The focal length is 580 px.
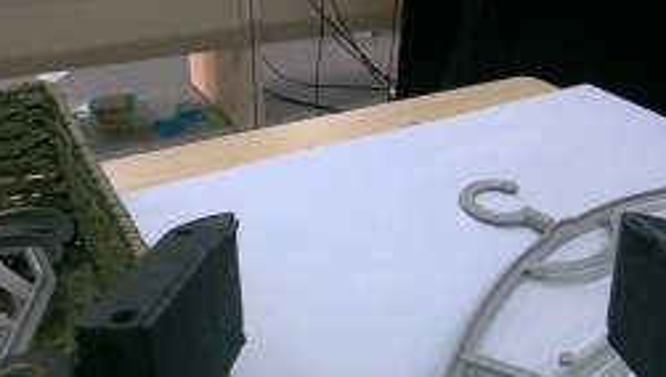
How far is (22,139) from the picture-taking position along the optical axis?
35.0 cm

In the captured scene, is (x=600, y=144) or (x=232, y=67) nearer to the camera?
(x=600, y=144)

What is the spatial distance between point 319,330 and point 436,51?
1405 mm

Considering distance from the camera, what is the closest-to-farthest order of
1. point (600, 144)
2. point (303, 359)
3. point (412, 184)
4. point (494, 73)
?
point (303, 359) < point (412, 184) < point (600, 144) < point (494, 73)

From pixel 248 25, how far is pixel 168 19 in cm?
22.7

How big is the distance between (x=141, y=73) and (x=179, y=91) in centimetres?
22.0

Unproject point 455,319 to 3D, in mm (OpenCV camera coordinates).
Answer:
(76, 81, 348)

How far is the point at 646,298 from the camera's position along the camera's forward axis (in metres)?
0.088

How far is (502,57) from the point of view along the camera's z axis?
151.0 centimetres

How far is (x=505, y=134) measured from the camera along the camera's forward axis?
1.882 ft

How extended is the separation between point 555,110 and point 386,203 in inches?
11.30

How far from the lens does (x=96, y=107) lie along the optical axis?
1998 millimetres

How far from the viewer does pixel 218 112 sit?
211.9 cm

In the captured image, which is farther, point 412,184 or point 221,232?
point 412,184

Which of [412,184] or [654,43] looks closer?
[412,184]

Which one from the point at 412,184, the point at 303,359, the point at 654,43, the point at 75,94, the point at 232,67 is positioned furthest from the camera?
the point at 75,94

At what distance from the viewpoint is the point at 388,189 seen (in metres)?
0.476

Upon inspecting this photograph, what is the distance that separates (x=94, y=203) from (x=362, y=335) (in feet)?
0.529

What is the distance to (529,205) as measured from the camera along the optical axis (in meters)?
0.462

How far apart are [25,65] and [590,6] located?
1.399 m

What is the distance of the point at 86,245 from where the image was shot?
37.1cm

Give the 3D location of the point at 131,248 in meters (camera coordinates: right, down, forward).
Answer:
(-0.073, 0.022, 0.214)

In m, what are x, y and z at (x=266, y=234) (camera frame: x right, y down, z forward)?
(-0.047, 0.034, 0.417)
